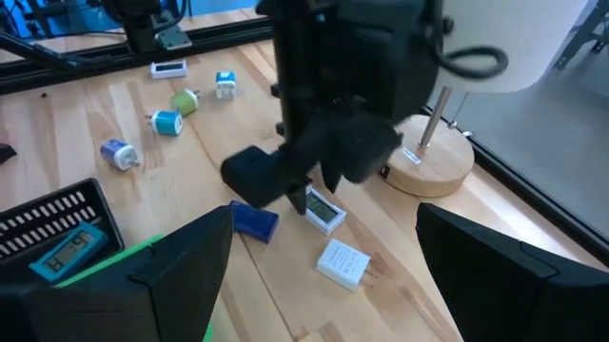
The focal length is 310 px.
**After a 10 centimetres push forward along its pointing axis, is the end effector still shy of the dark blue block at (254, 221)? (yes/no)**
Yes.

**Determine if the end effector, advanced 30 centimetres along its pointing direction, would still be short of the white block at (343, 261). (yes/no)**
No.

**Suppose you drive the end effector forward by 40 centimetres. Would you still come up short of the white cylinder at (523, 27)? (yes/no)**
No.

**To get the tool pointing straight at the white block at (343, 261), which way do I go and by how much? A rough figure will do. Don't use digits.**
Right by three centimetres, down by fifteen centimetres.

